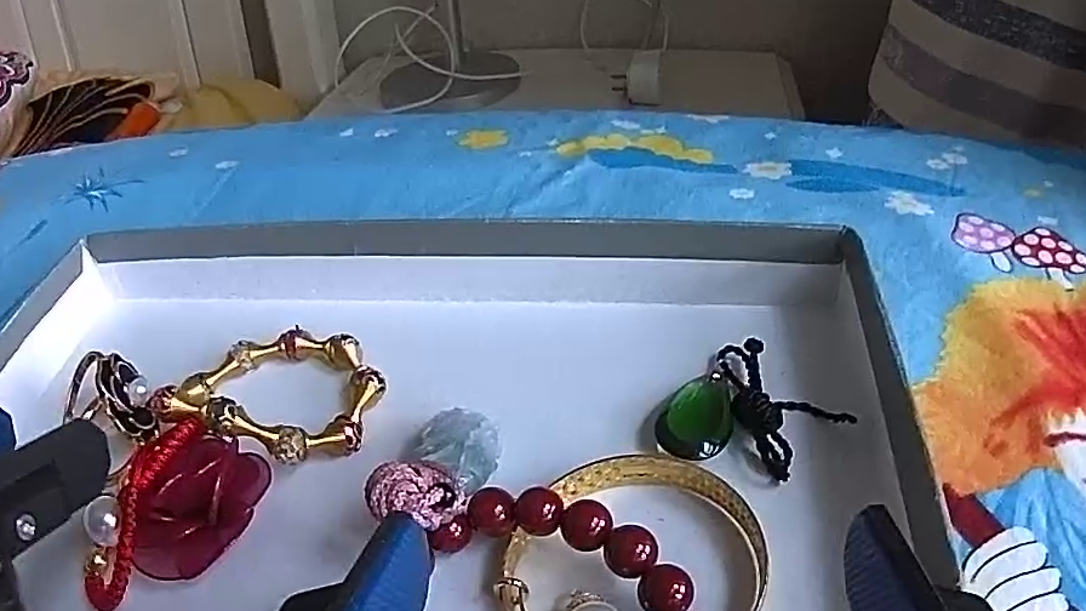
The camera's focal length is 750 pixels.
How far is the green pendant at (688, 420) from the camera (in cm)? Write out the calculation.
True size: about 2.2 cm
Edge pixels: (655, 425), (733, 414)
Apparent size = sqrt((733 - 655)^2 + (425 - 414)^2) = 79 px
Distance = focal length * true size / apparent size = 750 * 2.2 / 79 = 20.9 cm
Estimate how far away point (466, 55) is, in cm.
77.2
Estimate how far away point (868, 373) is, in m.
0.202
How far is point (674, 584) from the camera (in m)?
0.153
